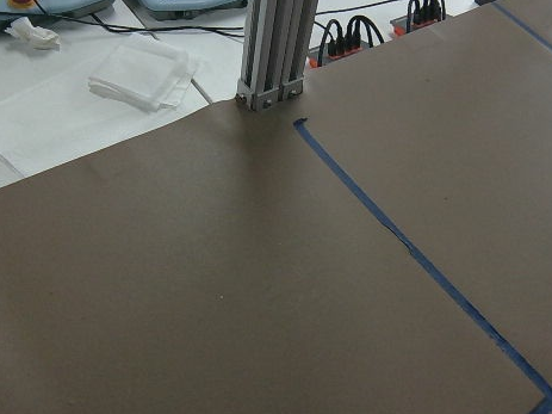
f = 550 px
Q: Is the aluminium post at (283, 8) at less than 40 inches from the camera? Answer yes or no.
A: yes
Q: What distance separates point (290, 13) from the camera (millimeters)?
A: 494 millimeters
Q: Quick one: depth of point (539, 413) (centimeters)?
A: 42.3 centimeters
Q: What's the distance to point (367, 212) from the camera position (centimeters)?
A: 51.8 centimeters
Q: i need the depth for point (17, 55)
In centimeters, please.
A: 72.6 centimeters
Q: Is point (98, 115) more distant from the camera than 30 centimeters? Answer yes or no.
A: yes
